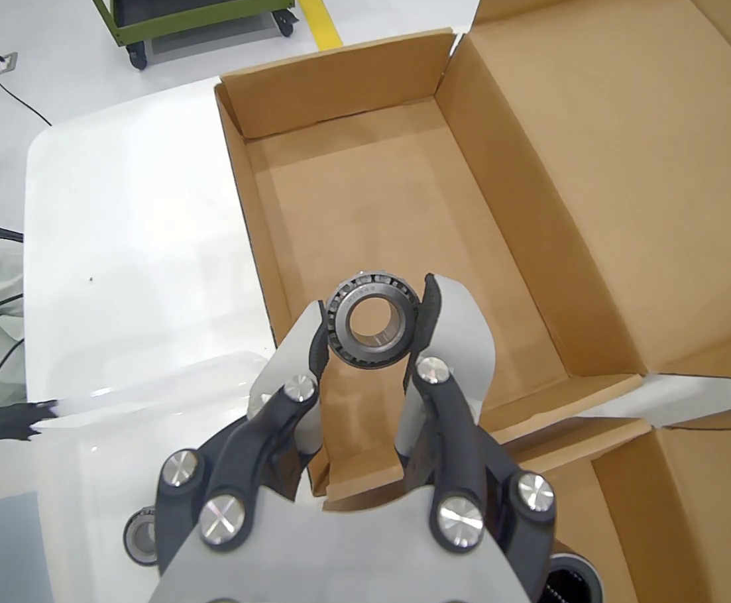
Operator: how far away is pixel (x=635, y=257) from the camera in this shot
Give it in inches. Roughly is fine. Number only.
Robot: 8
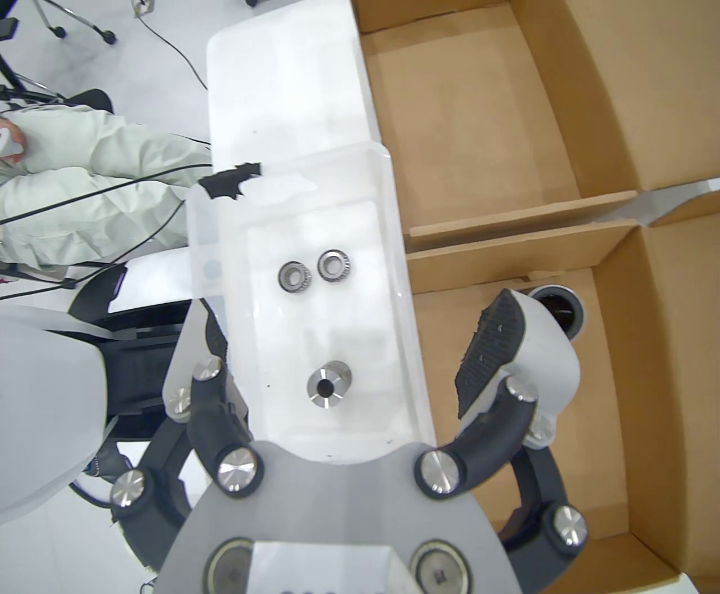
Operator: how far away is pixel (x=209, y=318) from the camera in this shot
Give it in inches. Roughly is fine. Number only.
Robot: 4
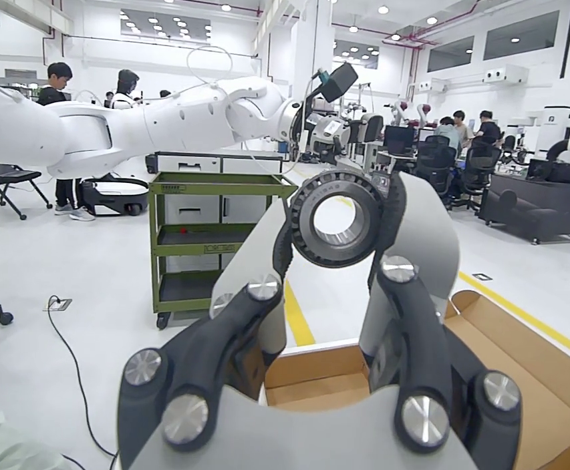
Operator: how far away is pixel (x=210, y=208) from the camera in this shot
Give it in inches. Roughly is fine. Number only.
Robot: 76
